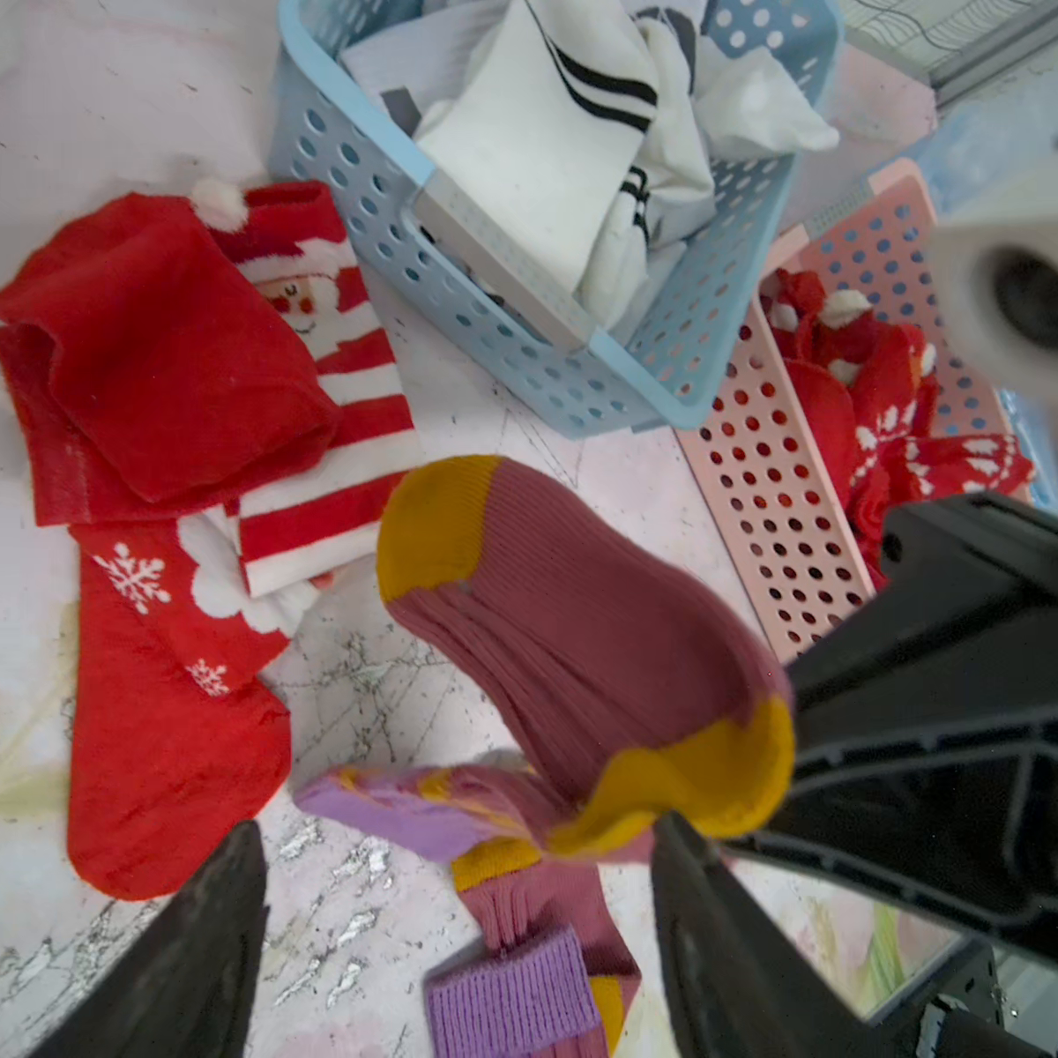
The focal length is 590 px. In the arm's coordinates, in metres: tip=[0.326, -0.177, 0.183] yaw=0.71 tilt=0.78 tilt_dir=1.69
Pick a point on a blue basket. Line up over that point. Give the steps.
Blue basket: at (360, 182)
Spot straight below the gripper: (265, 713)
Offset right in the image ≈ 0.017 m
Offset up in the image ≈ 0.188 m
Image right, in the arm's axes = (cos(yaw), sin(yaw)) = (cos(0.71), sin(0.71)) = (0.758, 0.652)
Image up, in the arm's axes = (-sin(yaw), cos(yaw)) = (-0.652, 0.758)
Move = offset right × image right + offset up × image up = 0.017 × (0.758, 0.652) + 0.188 × (-0.652, 0.758) = (-0.110, 0.154) m
Target = tip + move = (0.326, -0.177) + (-0.110, 0.154) = (0.216, -0.023) m
Length of the move = √((-0.110)² + 0.154²) = 0.189 m
Lined up to begin with (within 0.02 m)? 0.189 ≥ 0.02, so no
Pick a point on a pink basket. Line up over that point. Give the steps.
Pink basket: at (771, 476)
Spot straight below the gripper: (265, 713)
Offset right in the image ≈ 0.255 m
Offset up in the image ≈ 0.105 m
Image right, in the arm's axes = (cos(yaw), sin(yaw)) = (cos(0.71), sin(0.71)) = (0.758, 0.652)
Image up, in the arm's axes = (-sin(yaw), cos(yaw)) = (-0.652, 0.758)
Move = offset right × image right + offset up × image up = 0.255 × (0.758, 0.652) + 0.105 × (-0.652, 0.758) = (0.125, 0.246) m
Target = tip + move = (0.326, -0.177) + (0.125, 0.246) = (0.451, 0.069) m
Length of the move = √(0.125² + 0.246²) = 0.276 m
Lined up to begin with (within 0.02 m)? 0.276 ≥ 0.02, so no
